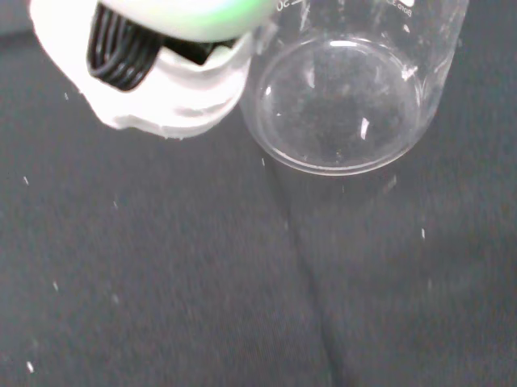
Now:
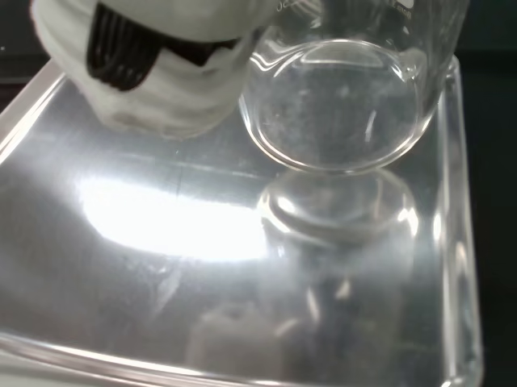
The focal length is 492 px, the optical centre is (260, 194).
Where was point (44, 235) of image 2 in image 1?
out of view
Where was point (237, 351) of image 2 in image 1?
out of view
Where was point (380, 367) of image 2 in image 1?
out of view
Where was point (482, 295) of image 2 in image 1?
out of view
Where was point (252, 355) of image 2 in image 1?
out of view
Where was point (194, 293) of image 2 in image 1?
out of view
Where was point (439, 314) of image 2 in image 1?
out of view
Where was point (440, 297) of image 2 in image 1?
out of view
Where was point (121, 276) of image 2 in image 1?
out of view
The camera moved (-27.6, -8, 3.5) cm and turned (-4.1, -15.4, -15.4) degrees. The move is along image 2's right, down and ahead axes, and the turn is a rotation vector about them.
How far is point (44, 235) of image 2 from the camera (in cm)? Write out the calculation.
In image 1: out of view, so can't triangulate
Depth ≈ 25.7 cm
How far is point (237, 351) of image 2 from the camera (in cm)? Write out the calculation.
In image 1: out of view, so can't triangulate
Depth ≈ 20.7 cm
